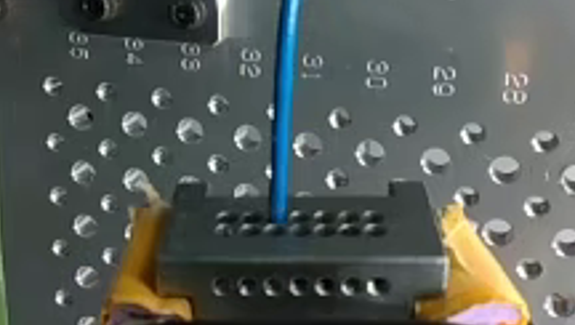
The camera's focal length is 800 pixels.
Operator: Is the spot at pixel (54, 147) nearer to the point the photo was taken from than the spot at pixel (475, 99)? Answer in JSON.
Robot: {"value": false}
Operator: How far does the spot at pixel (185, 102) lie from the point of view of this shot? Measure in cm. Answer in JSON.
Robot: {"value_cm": 25.9}
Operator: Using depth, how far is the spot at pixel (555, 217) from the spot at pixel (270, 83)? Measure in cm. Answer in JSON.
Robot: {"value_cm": 9.4}
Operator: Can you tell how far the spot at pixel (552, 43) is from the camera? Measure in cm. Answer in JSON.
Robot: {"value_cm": 22.2}
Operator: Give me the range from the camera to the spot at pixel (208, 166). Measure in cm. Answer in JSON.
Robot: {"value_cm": 26.5}
